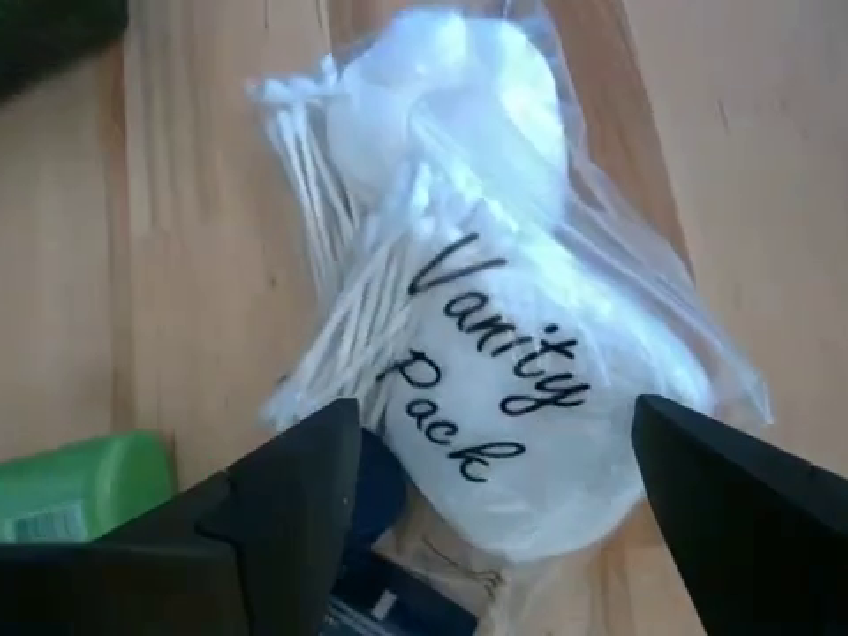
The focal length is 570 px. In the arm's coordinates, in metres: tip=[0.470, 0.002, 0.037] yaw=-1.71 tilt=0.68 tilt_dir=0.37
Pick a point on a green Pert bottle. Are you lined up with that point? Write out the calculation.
Green Pert bottle: pixel (59, 495)
Where the gripper would land if lowered straight down: (527, 419)
Offset right in the picture ≈ -0.132 m
Offset up in the picture ≈ -0.021 m
Picture right, in the arm's axes = (cos(yaw), sin(yaw)) = (cos(-1.71), sin(-1.71)) = (-0.139, -0.990)
Picture up, in the arm's axes = (-sin(yaw), cos(yaw)) = (0.990, -0.139)
Move = offset right × picture right + offset up × picture up = -0.132 × (-0.139, -0.990) + (-0.021) × (0.990, -0.139) = (-0.002, 0.134) m
Goal = tip + move = (0.470, 0.002) + (-0.002, 0.134) = (0.468, 0.136) m
Distance to move = √((-0.002)² + 0.134²) = 0.134 m
Lined up (within 0.02 m)? 0.134 ≥ 0.02, so no
